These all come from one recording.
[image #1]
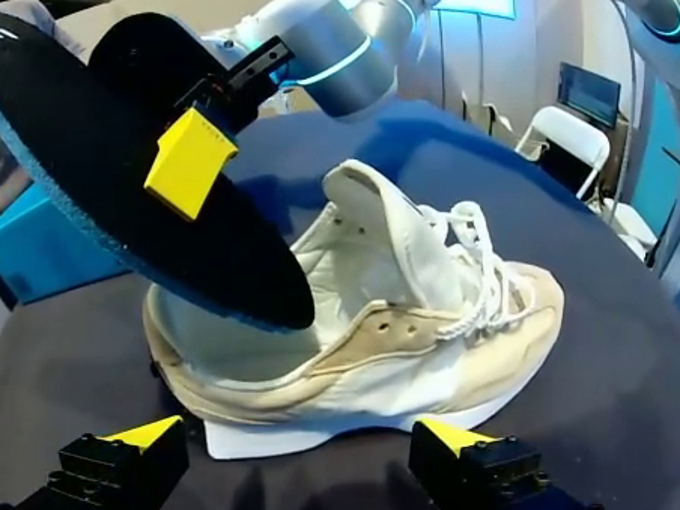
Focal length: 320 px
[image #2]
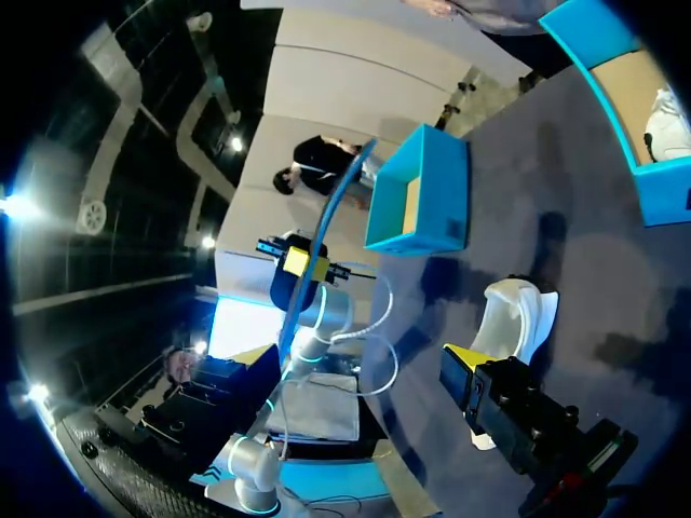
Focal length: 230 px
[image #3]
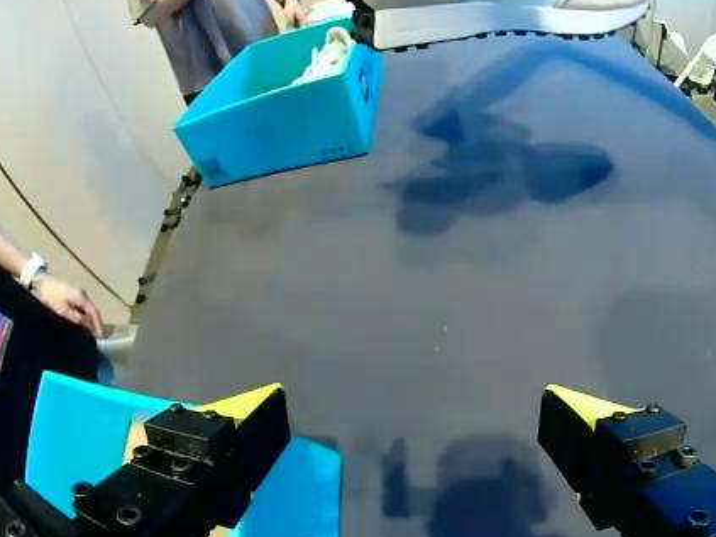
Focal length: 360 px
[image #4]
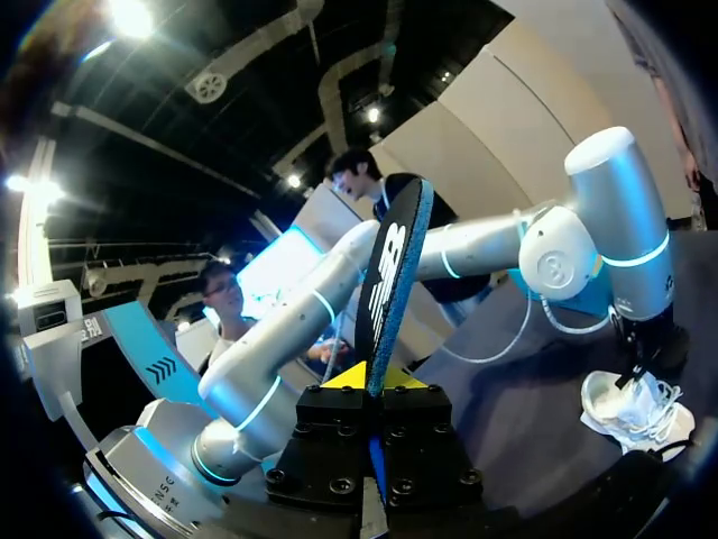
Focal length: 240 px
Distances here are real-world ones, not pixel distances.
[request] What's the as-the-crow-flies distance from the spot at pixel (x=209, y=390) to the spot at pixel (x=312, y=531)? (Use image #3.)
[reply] Straight line: 20.9 centimetres.
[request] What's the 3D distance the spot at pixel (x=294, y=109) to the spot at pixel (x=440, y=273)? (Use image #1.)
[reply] The distance is about 230.5 centimetres.
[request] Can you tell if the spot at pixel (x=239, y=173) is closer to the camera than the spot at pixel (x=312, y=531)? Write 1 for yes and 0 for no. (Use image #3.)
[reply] 0
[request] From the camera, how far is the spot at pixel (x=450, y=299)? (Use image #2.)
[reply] About 51.4 centimetres from the camera.
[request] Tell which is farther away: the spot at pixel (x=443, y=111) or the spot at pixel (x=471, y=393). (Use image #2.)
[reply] The farther one is the spot at pixel (x=443, y=111).
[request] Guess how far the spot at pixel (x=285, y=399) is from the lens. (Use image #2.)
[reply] I'd say 75.7 centimetres.
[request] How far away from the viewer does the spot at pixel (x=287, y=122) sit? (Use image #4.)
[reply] I'd estimate 353.8 centimetres.
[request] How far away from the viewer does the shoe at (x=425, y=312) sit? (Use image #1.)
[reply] It's 12.6 centimetres away.
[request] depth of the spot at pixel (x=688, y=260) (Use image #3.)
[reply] I'd say 27.1 centimetres.
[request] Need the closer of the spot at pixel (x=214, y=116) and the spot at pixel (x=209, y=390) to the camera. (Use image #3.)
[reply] Looks like the spot at pixel (x=209, y=390).
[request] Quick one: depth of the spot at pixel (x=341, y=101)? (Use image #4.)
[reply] That's 381.0 centimetres.
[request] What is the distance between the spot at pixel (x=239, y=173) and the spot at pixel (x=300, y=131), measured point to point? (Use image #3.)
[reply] Around 14.4 centimetres, point to point.
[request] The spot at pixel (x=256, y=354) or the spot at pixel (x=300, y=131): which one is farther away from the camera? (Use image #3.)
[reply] The spot at pixel (x=300, y=131), it's more distant.
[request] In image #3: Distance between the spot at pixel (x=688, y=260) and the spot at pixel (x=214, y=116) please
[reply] roughly 65.6 centimetres
